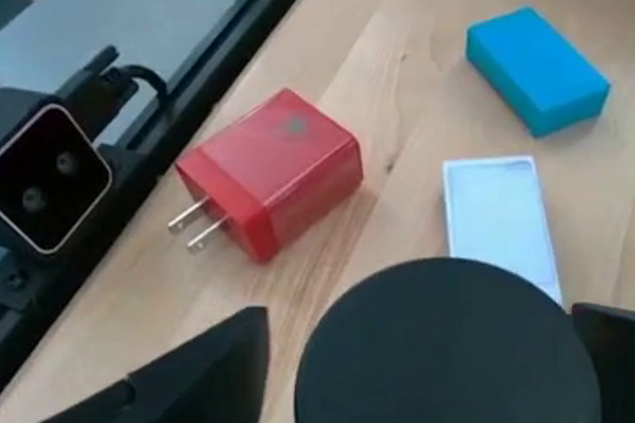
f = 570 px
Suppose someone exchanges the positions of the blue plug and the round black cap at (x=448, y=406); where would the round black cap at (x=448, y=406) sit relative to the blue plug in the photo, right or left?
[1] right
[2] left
[1] right
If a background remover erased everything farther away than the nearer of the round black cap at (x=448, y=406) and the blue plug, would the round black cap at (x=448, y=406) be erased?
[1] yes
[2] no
[2] no
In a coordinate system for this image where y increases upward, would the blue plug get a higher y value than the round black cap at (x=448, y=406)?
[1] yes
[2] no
[1] yes
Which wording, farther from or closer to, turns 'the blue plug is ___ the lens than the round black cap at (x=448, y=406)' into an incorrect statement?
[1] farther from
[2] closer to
[2] closer to
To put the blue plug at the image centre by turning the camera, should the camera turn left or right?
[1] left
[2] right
[2] right
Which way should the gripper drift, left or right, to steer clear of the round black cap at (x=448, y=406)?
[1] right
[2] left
[2] left
